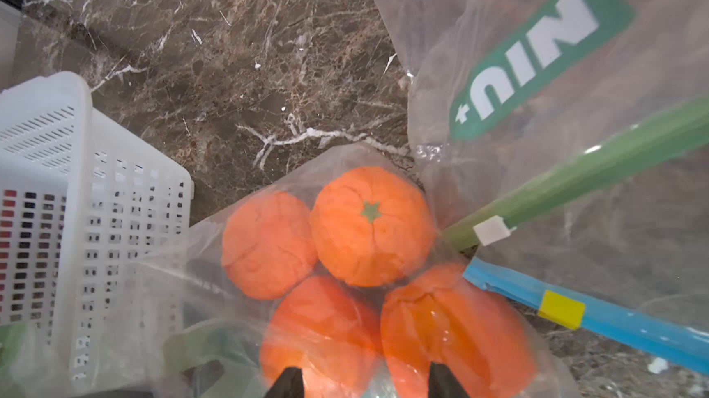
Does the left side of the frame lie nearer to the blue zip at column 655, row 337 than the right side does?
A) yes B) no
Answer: B
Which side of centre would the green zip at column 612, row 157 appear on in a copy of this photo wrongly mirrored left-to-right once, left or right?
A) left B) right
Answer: A
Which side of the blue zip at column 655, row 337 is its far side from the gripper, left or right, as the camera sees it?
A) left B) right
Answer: B
